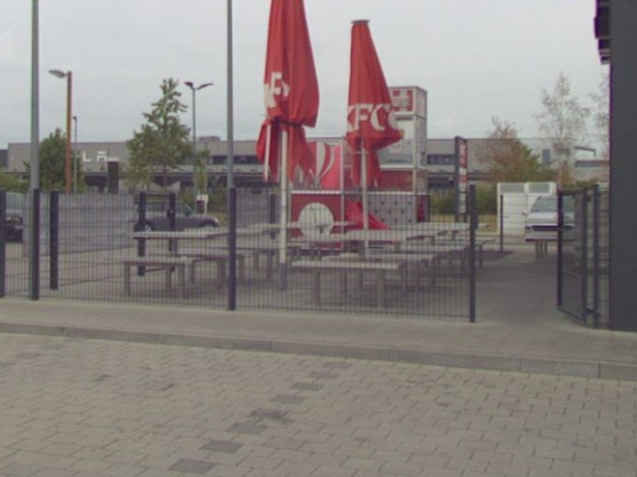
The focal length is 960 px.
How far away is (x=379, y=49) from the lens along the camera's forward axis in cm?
1677

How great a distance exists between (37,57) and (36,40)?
204 mm

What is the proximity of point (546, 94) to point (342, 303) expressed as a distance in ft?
183

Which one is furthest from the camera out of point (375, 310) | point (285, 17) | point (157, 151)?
point (157, 151)

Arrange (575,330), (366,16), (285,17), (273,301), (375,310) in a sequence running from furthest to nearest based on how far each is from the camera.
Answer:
1. (366,16)
2. (285,17)
3. (273,301)
4. (375,310)
5. (575,330)

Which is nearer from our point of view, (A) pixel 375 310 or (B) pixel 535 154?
(A) pixel 375 310

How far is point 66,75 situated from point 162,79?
19.2 ft

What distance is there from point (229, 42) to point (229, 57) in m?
0.27

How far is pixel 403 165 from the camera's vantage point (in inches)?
889

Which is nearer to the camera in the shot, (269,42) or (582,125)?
(269,42)

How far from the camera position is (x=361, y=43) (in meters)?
16.6

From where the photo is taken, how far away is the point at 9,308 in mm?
9900

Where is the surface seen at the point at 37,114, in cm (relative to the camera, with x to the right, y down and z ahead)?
(-338, -144, 1120)

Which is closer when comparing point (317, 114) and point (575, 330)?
point (575, 330)

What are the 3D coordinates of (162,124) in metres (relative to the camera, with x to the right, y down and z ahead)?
(-6.36, -4.51, 38.59)

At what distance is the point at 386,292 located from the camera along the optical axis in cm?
1223

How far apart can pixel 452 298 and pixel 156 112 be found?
28.3m

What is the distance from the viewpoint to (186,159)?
3893 centimetres

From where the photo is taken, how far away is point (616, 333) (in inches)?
342

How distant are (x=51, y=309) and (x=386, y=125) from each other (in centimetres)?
844

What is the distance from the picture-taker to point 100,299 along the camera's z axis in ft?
35.6

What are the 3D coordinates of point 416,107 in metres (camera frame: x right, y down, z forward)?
(2.17, -2.94, 22.47)

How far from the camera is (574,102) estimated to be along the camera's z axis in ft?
208
